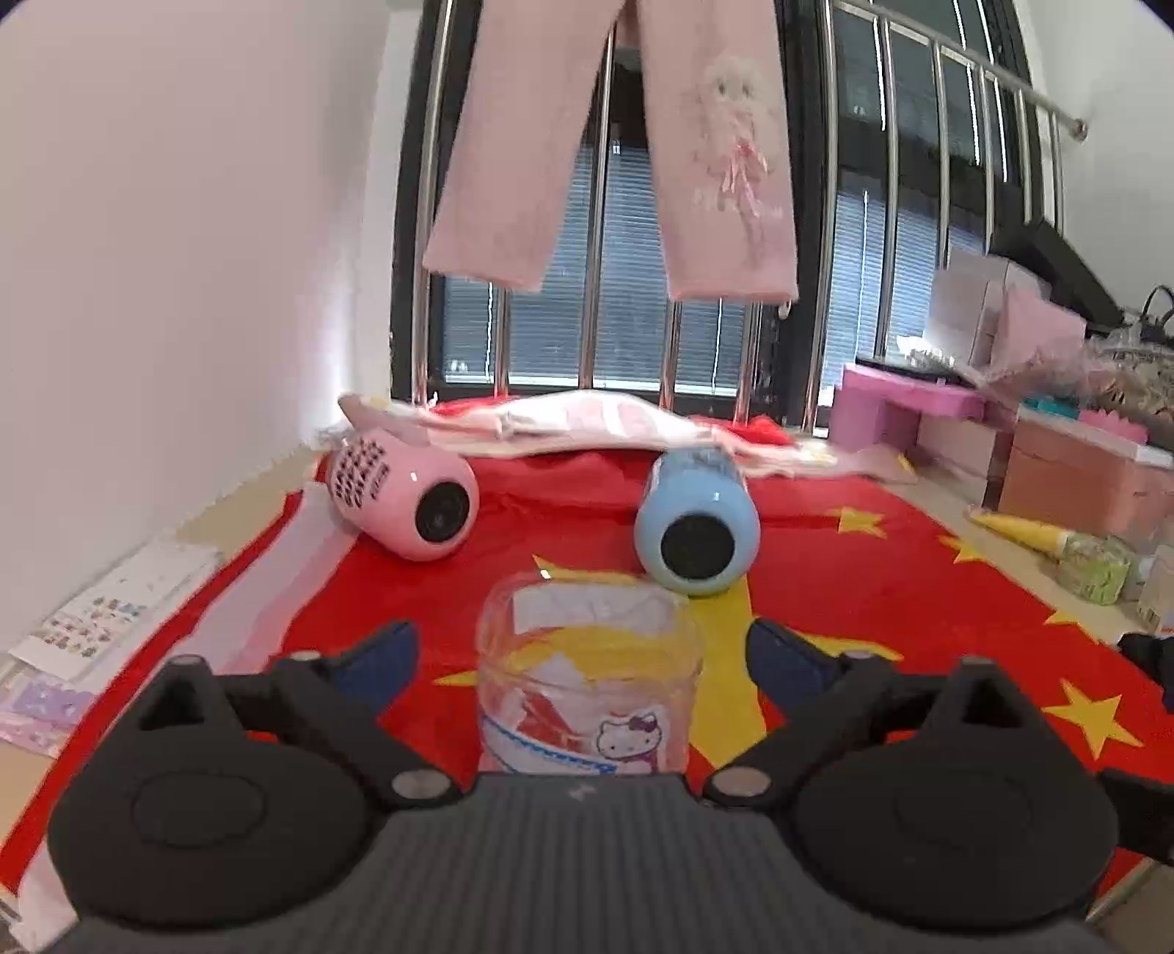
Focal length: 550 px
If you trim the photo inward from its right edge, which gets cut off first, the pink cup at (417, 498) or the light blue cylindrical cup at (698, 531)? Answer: the light blue cylindrical cup
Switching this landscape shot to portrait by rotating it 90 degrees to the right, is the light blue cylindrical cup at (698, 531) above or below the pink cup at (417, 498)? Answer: below
